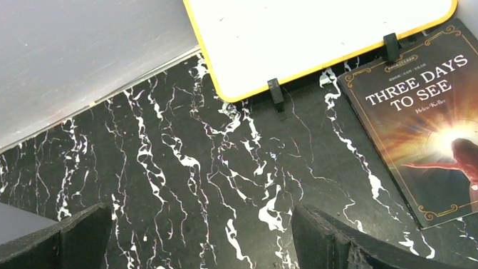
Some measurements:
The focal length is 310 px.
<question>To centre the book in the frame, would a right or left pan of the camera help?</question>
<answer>Right.</answer>
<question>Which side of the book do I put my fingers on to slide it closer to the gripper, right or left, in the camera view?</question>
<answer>Right.</answer>
